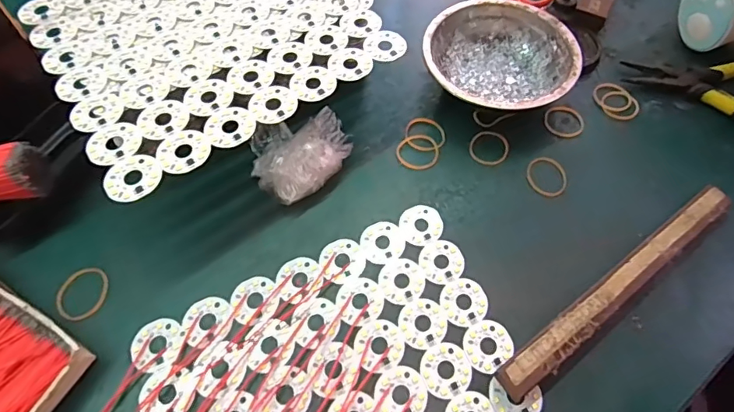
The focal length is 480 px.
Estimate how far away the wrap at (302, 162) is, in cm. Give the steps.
Edge pixels: (252, 176), (343, 130)
Physical size ≈ 7.7 cm
Size in pixels = √((343 − 252)² + (176 − 130)²) = 102 px
Depth = focal length × physical size ÷ size in pixels = 480 × 7.7 ÷ 102 = 36.2 cm
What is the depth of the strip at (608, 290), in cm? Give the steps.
Edge pixels: (505, 392), (723, 193)
Physical size ≈ 19.7 cm
Size in pixels = √((723 − 505)² + (392 − 193)²) = 295 px
Depth = focal length × physical size ÷ size in pixels = 480 × 19.7 ÷ 295 = 32.1 cm
